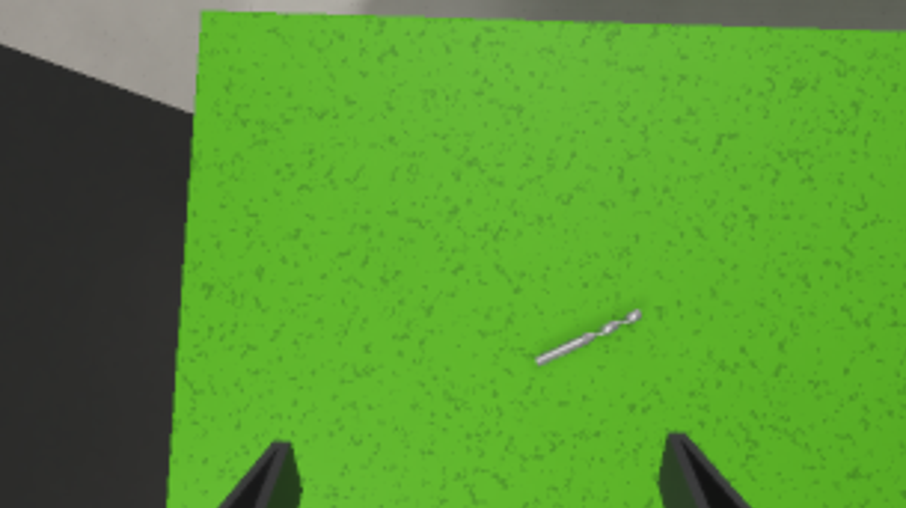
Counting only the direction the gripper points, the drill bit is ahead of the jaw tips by 21.2 centimeters.
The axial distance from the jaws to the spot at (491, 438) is 18.4 centimeters.
